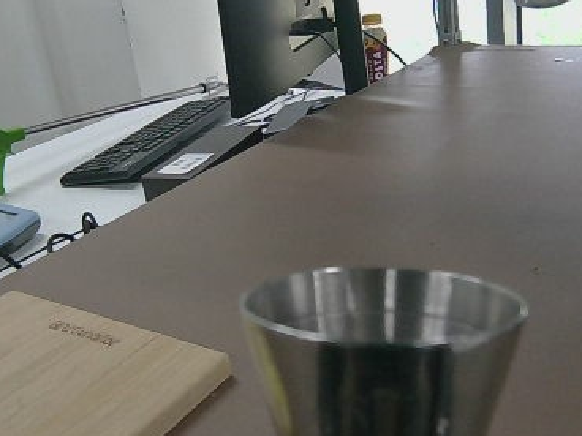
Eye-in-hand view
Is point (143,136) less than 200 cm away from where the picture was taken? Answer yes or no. Yes
